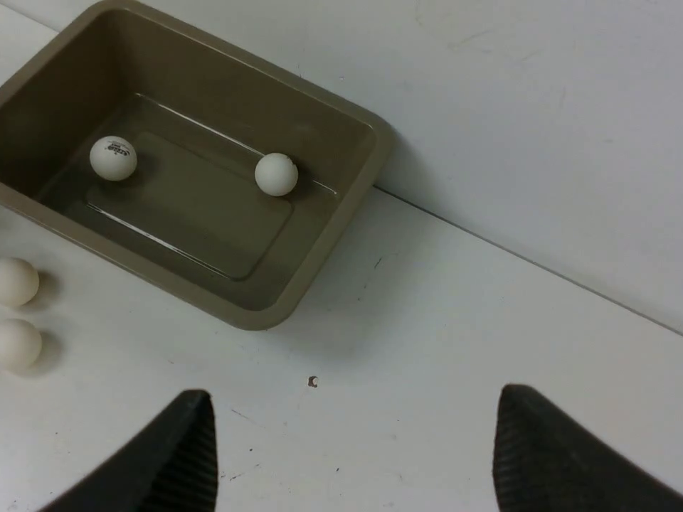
> Estimate depth: the spot at pixel x=143, y=313. In cm, please.
55.1
> Can you measure the spot at pixel x=446, y=334 to the spot at pixel x=434, y=195, in cm?
13.6
> Guess how far the spot at pixel x=434, y=195 is from the lens. In cm, please.
62.0
